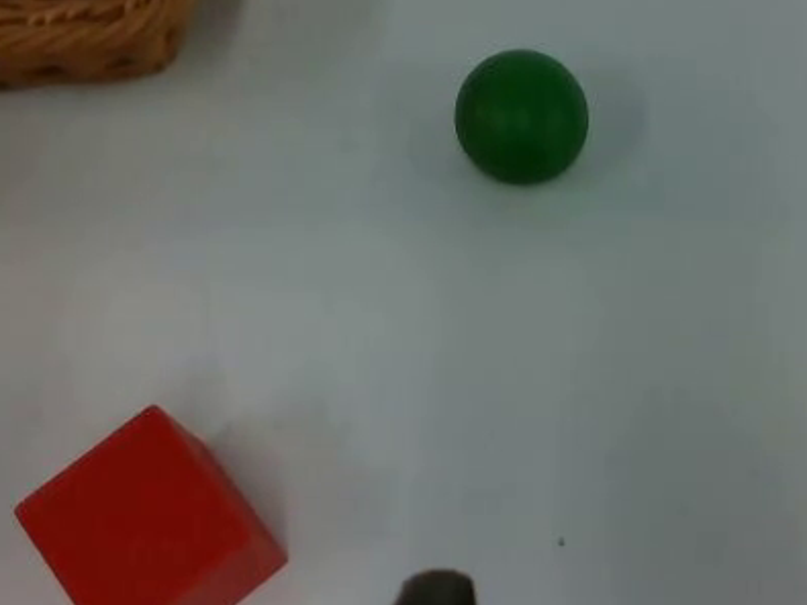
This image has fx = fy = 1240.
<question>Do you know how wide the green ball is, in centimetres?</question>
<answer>4.4 cm.</answer>
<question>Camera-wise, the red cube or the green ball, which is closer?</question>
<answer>The red cube.</answer>
